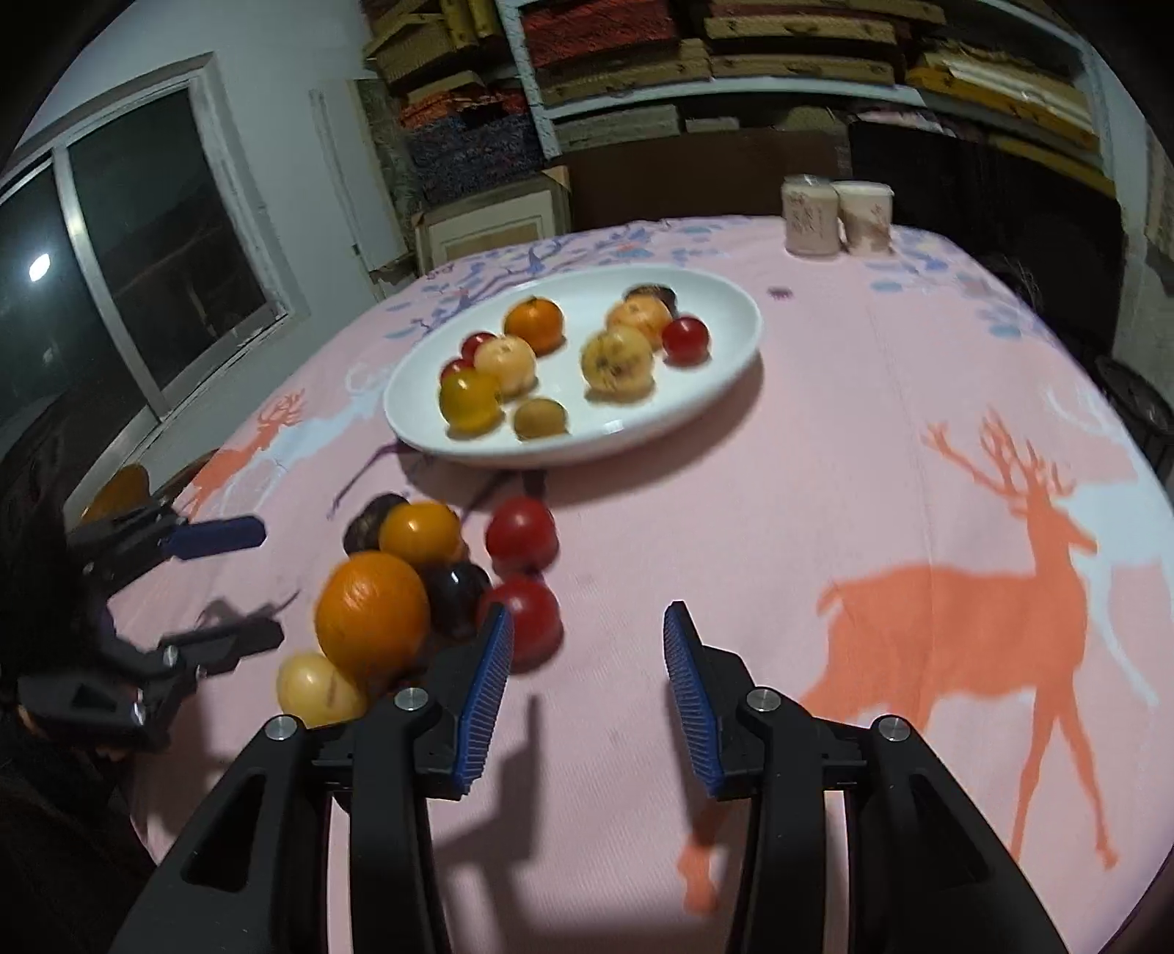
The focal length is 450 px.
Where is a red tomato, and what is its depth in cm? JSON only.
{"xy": [519, 534], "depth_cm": 18.5}
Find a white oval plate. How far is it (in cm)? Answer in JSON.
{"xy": [601, 428], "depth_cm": 19.4}
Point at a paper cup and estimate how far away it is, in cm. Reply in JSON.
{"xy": [866, 203], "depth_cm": 34.0}
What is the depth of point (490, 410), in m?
0.256
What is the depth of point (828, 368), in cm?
25.1
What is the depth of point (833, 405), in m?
0.225
